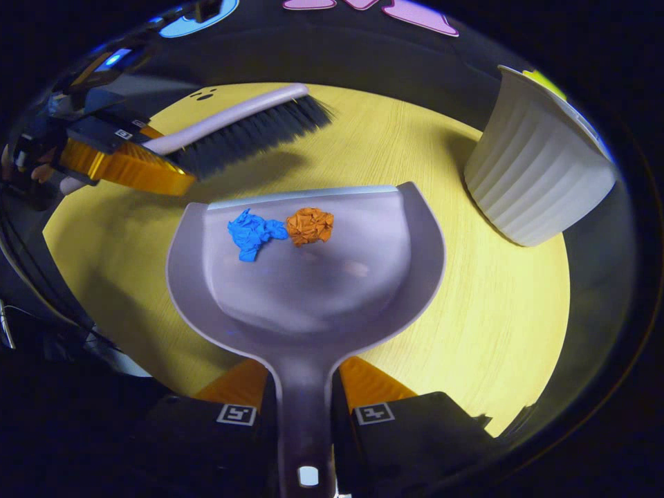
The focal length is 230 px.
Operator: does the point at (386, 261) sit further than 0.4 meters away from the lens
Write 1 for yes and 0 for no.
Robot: 0
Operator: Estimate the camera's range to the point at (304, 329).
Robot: About 0.152 meters
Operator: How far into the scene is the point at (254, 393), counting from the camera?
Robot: About 0.078 meters
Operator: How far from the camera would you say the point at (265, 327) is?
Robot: About 0.152 meters
